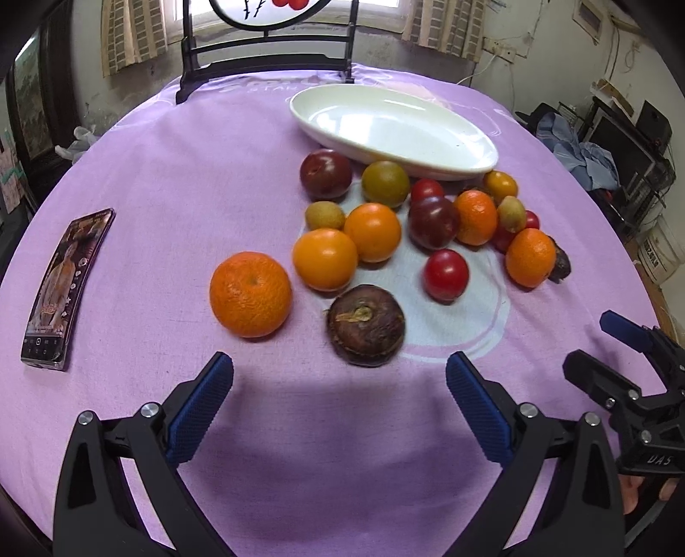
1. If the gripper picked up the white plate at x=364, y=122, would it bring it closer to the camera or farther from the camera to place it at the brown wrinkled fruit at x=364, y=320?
closer
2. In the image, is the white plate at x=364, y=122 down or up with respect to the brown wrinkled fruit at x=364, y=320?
up
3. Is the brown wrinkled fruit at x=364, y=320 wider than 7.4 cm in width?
no
